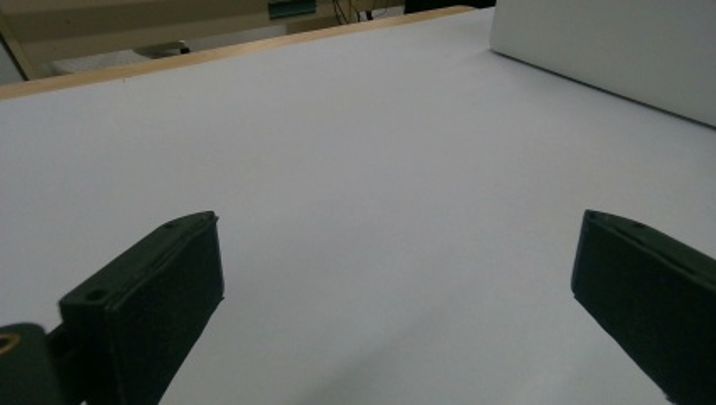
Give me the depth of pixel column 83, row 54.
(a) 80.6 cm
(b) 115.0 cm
(b) 115.0 cm
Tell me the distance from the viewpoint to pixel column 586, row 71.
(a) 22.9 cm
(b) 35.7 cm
(b) 35.7 cm
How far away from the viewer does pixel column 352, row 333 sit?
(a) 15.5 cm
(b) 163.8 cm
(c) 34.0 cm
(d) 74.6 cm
(a) 15.5 cm
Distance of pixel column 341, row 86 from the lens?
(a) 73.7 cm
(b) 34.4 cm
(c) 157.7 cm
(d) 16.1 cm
(b) 34.4 cm
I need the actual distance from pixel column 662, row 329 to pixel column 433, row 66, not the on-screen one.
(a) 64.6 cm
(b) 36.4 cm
(b) 36.4 cm
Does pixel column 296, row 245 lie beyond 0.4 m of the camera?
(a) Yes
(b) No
(b) No
